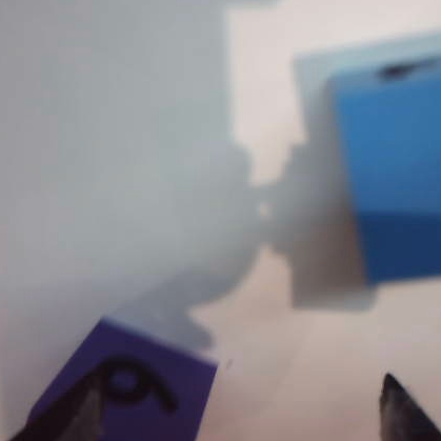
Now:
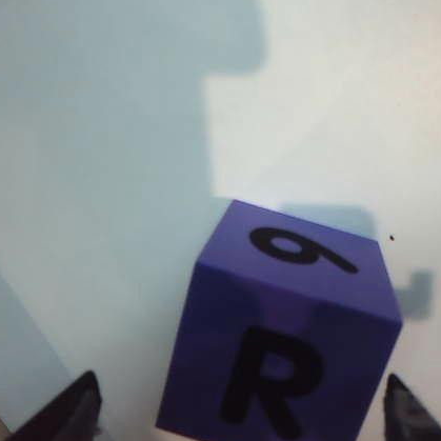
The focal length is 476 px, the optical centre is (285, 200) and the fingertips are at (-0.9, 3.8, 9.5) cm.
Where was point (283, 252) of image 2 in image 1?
[118, 391]
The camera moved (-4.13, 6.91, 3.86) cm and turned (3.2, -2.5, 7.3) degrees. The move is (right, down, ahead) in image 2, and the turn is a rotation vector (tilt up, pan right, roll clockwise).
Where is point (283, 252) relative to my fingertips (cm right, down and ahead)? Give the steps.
In image 1: (118, 391)
Lens distortion: small
Without the rotation = (118, 391) rotated by (-3.2, 2.5, -7.3) degrees = (164, 439)
Shift in y = 439 - 252 = 187 px
Pixels from centre = 439 - 200 = 239 px
Depth = (focal length × move down - pixels from centre × move ahead) / shift = (476 × 6.91 - 239 × 3.86) / 187 = (3289.16 - 922.54) / 187 = 2366.62 / 187 = 12.7 cm
Right of the camera = (x - centre x) × depth / focal length = (283 - 285) × 12.7 / 476 = -0.1 cm
Down from the camera = (y - centre y) × depth / focal length = (252 - 200) × 12.7 / 476 = 1.4 cm
From the fingertips = (right, down, depth) - fingertips = (-0.1, 1.4, 12.7) - (-0.9, 3.8, 9.5) = (0.8, -2.4, 3.2) cm
Between the fingers? no
